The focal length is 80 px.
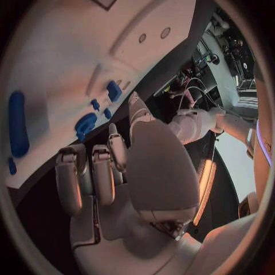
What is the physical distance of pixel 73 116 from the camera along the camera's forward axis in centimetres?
11.8

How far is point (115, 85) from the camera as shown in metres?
0.117

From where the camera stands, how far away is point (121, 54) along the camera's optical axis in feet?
0.261

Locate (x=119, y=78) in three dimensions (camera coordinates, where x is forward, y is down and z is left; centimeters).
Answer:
(12.7, -8.7, 3.0)

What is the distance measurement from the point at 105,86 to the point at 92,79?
0.034 metres

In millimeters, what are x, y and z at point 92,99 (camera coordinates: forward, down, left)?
(131, -58, 83)

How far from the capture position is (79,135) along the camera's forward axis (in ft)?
0.598

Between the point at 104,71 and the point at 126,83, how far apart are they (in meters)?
0.083

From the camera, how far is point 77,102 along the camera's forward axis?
0.101m

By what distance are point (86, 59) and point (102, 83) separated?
1.83 inches

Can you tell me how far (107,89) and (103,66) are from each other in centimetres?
4.8

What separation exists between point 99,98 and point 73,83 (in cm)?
8.0

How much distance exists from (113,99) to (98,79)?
1.42 inches

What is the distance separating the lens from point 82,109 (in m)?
0.126

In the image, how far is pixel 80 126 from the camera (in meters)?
0.151

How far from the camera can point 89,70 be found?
0.238ft

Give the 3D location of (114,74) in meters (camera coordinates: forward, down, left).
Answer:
(0.108, -0.083, 0.034)

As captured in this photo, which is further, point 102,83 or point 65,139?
point 65,139

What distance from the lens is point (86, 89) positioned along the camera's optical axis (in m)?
0.094
